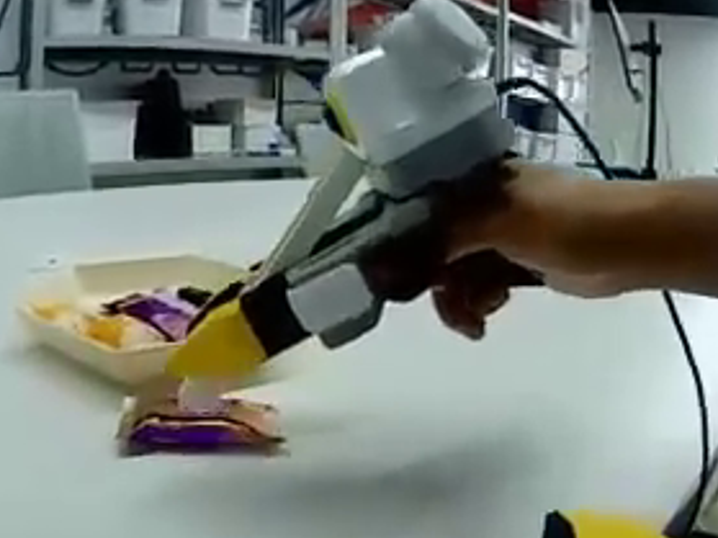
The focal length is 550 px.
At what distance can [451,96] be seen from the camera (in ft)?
0.72

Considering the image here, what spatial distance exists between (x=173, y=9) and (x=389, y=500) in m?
2.36

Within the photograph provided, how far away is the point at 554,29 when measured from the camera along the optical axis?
438.1cm

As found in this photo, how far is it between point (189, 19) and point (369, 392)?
7.658 feet

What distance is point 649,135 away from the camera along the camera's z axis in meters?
2.07

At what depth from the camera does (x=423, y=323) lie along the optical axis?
18.79 inches

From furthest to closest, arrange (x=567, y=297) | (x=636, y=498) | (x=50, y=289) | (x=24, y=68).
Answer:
(x=24, y=68) > (x=567, y=297) > (x=50, y=289) > (x=636, y=498)

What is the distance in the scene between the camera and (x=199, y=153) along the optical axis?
265.1 centimetres

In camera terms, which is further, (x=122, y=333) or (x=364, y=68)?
(x=122, y=333)

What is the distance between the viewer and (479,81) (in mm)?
225

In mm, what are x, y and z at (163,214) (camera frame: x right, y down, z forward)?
(-328, -93, 873)

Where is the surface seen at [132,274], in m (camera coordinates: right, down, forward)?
(-0.206, 0.004, 0.466)

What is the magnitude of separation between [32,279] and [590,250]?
518mm

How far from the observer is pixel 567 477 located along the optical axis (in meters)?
0.27

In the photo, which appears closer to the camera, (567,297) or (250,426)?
(250,426)

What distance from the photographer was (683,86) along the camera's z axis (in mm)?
4680

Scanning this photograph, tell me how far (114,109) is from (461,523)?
2.55 metres

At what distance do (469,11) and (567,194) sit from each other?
3.92 m

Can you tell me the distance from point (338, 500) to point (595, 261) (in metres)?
0.16

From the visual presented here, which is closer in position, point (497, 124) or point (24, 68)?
point (497, 124)

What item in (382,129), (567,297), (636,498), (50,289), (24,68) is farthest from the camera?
(24,68)

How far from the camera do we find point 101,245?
650mm

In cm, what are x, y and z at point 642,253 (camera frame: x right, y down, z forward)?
(13.1, -0.8, 22.5)
